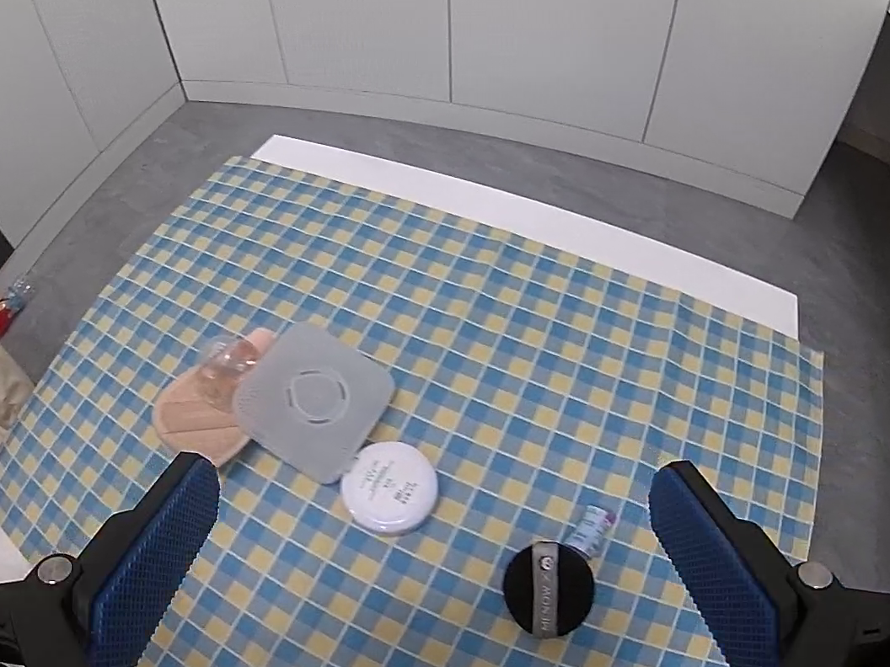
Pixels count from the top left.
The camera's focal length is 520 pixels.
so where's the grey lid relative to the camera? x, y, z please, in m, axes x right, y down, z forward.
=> (-0.068, 0.053, 0.300)
